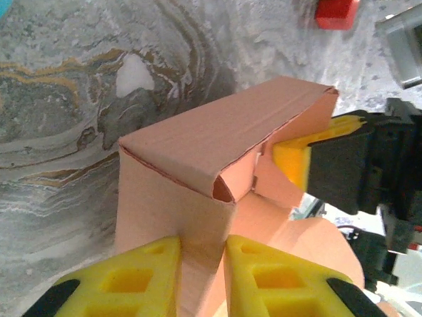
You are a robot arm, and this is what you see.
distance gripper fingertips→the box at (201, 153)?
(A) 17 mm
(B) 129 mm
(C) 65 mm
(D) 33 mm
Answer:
(D)
